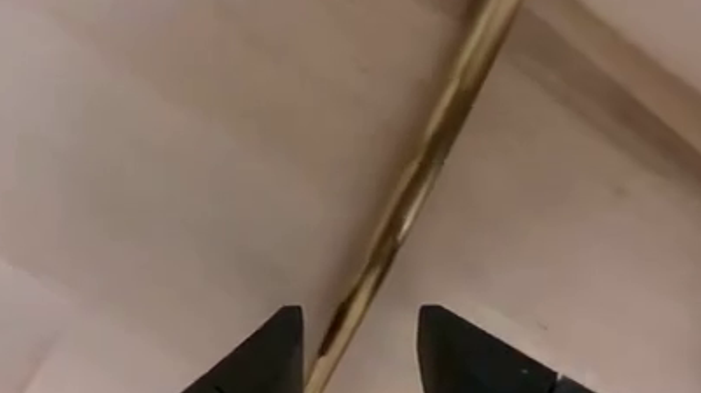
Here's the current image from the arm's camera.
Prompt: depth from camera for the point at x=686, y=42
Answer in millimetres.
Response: around 95 millimeters

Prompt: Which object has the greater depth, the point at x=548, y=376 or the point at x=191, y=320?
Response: the point at x=191, y=320

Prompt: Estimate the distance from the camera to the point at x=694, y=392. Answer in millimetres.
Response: around 122 millimeters

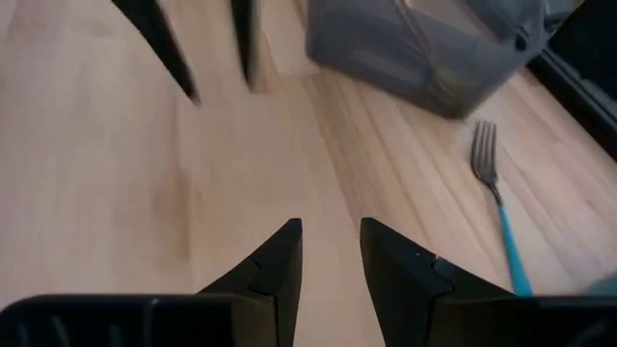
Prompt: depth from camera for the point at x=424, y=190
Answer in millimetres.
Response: around 245 millimeters

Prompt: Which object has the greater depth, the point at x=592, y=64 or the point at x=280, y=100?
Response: the point at x=592, y=64

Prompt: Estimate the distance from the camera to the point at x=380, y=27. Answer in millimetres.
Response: around 252 millimeters

